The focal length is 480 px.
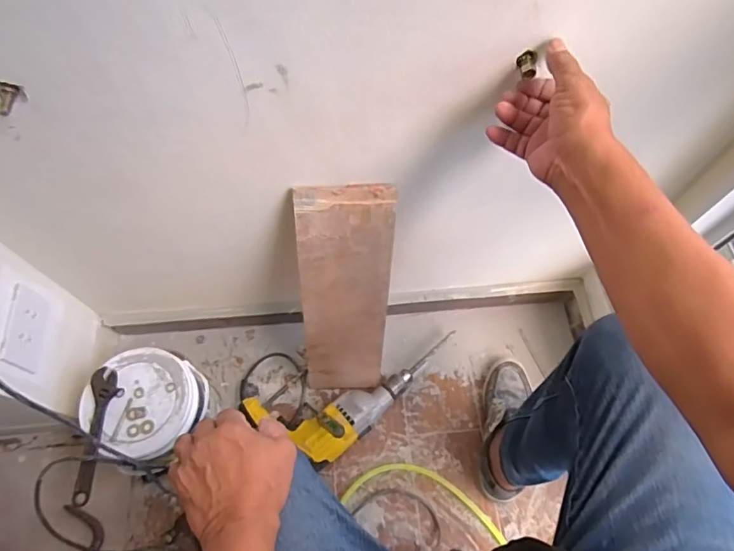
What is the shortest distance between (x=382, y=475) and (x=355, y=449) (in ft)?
0.226

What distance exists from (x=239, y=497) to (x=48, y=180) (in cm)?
44.0

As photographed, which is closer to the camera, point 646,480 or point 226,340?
point 646,480

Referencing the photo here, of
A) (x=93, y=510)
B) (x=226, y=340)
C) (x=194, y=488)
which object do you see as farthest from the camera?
(x=226, y=340)

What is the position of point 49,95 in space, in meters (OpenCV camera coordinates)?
(-0.311, -0.176, 0.472)

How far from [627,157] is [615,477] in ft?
1.031

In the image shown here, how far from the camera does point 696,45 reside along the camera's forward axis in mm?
517

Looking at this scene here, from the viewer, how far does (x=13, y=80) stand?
1.475ft

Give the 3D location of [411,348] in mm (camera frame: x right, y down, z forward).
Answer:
(94, 152, 1006)

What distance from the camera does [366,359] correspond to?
35.00 inches

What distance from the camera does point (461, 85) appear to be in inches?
20.07

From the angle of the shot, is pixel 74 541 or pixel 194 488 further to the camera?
pixel 74 541

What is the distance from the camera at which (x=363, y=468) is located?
91.1 cm

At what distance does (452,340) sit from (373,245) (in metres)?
0.417

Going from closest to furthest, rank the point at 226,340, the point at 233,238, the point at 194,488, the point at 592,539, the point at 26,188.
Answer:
the point at 194,488
the point at 592,539
the point at 26,188
the point at 233,238
the point at 226,340

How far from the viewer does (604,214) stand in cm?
38.5

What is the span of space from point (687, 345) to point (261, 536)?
0.348 meters

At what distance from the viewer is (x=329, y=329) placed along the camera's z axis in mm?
817

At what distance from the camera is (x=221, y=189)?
626mm

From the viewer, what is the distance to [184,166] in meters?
0.580

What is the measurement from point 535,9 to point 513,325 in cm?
71.4

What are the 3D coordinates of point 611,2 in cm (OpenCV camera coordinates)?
(22.1, -24.7, 43.5)

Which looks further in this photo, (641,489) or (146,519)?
(146,519)
